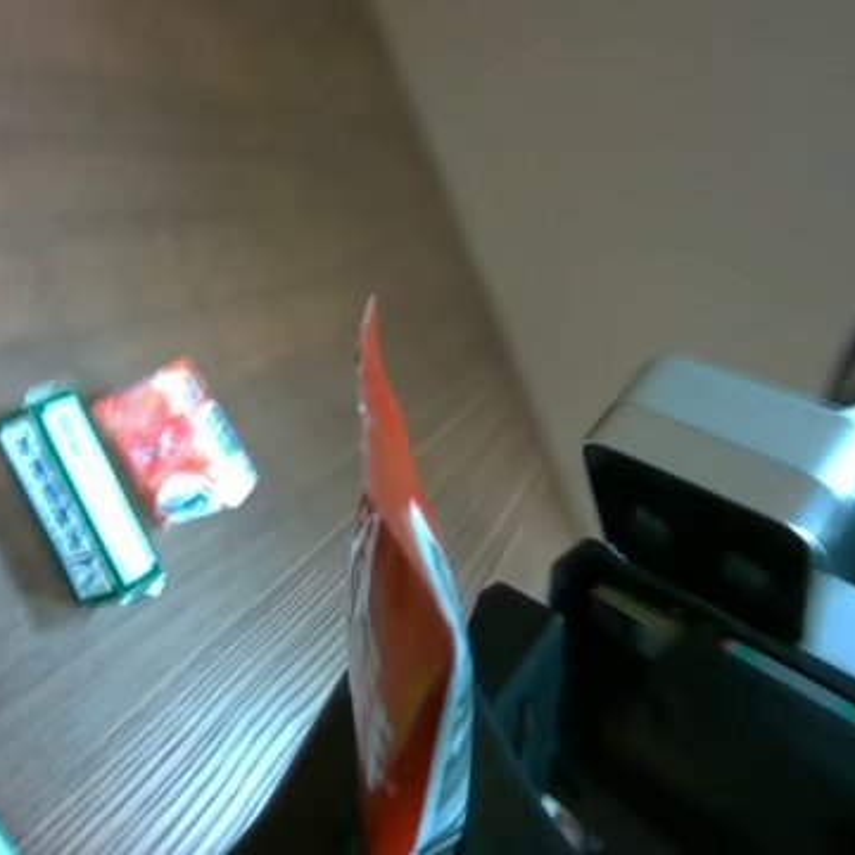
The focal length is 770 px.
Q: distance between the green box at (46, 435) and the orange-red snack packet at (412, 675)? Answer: About 296 millimeters, straight-line.
